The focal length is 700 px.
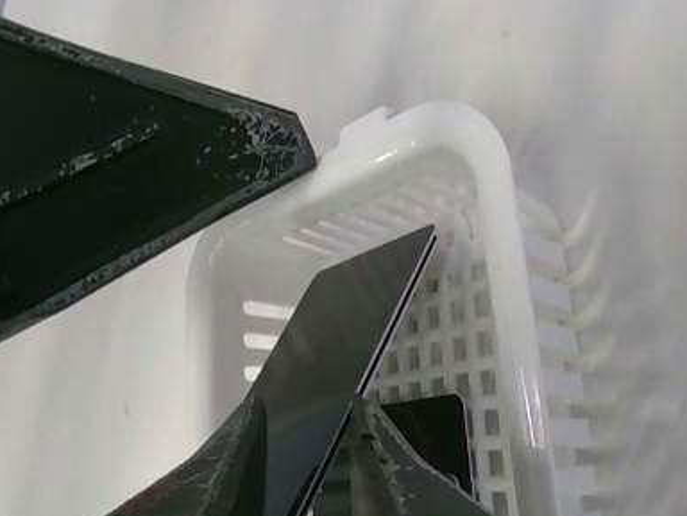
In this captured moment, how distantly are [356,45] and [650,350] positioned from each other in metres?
0.131

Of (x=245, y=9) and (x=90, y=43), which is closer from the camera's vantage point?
(x=245, y=9)

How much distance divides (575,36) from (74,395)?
0.274 m

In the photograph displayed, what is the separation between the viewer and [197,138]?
0.151 m

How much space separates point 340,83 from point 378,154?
0.282 ft

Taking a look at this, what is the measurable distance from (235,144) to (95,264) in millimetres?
39

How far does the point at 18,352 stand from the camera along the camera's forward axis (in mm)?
394

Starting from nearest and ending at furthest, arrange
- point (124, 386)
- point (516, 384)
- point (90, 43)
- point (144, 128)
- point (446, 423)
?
point (516, 384) → point (144, 128) → point (446, 423) → point (124, 386) → point (90, 43)

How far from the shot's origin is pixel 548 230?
162 millimetres

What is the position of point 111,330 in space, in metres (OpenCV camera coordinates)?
(-0.106, 0.033, 0.316)

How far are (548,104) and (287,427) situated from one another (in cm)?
9.8

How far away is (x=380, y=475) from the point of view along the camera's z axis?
10.0 centimetres

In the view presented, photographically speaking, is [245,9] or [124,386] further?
[124,386]

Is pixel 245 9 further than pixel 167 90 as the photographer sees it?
Yes

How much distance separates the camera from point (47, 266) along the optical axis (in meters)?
0.142

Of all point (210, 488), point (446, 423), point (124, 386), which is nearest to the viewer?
point (210, 488)

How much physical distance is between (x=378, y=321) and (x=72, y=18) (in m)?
0.335

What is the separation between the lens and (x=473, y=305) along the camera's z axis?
6.78 inches

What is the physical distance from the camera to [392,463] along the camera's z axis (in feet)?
0.343

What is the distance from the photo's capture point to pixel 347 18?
23.1 centimetres

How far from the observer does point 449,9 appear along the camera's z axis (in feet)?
0.657

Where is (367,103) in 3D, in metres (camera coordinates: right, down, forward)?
(0.007, -0.046, 0.218)

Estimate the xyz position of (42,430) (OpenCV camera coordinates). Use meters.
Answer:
(-0.158, 0.090, 0.356)
